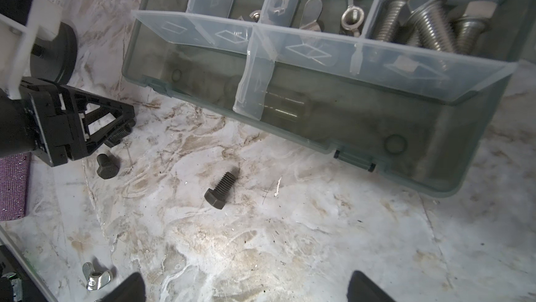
In the image, the black screw at (215, 197) is, relative to the silver screw at (428, 17), on the left.
The answer for where the silver screw at (428, 17) is vertically in the image relative to the black screw at (215, 197) is up.
With the black screw at (215, 197) as reference, camera depth of the silver screw at (428, 17): closer.
